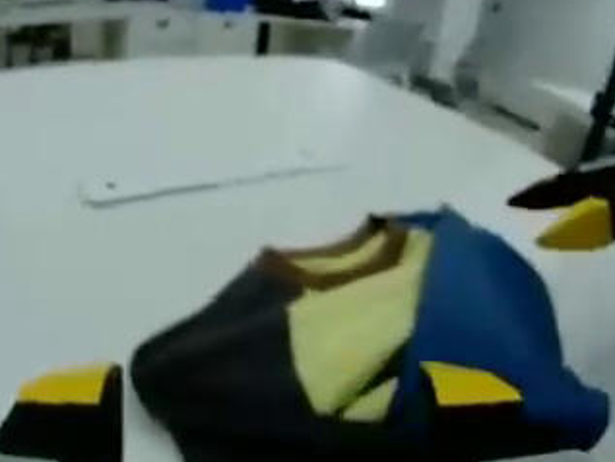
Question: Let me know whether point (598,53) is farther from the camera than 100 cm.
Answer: yes

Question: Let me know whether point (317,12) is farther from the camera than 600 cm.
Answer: no

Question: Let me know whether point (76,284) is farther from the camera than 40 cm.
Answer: no

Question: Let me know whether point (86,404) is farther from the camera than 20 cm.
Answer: no

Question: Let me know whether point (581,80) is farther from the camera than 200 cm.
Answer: yes

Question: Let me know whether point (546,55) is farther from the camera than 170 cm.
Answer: yes

